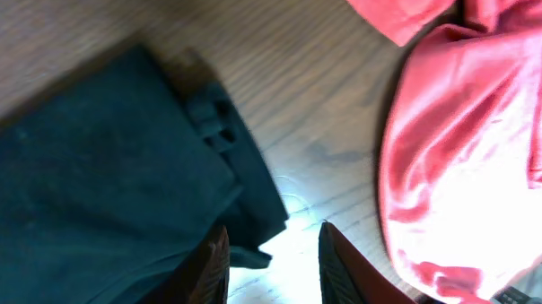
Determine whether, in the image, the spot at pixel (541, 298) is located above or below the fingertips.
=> Below.
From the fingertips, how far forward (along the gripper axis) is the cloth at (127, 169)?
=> About 0.083 meters.
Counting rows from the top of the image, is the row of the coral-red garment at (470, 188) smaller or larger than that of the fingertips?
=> Smaller.
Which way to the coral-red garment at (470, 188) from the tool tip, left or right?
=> Right.
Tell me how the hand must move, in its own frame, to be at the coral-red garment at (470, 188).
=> Right: 0.171 meters, down: 0.070 meters, forward: 0.140 meters.
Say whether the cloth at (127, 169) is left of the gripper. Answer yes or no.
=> Yes.
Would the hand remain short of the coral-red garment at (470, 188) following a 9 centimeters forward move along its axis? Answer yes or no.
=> Yes.
